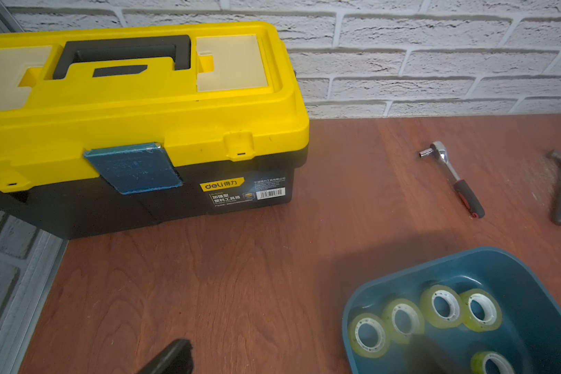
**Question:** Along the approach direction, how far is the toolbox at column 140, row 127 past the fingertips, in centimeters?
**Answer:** 16 cm.

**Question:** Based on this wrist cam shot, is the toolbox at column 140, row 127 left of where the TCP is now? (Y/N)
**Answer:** Y.

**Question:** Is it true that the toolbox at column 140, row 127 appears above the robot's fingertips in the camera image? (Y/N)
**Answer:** Y.

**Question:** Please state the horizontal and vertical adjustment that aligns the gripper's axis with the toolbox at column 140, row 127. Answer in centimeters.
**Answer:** Left by 15 cm / up by 6 cm.

